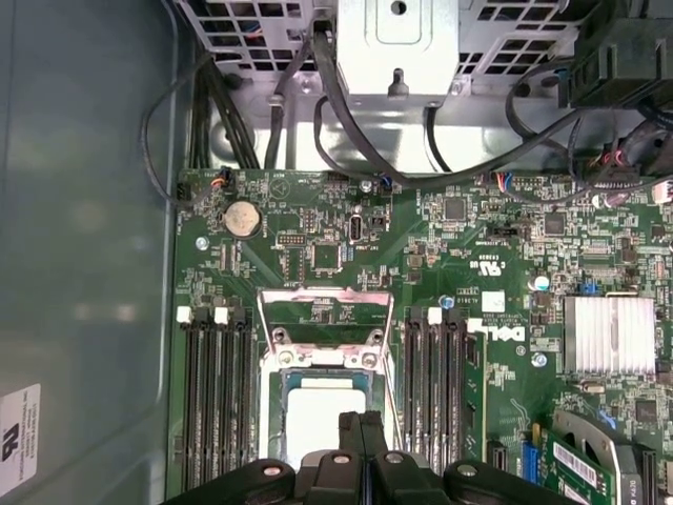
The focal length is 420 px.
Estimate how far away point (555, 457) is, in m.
0.206
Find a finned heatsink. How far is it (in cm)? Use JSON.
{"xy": [609, 335], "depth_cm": 22.9}
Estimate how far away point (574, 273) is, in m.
0.241
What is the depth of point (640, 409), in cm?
23.7
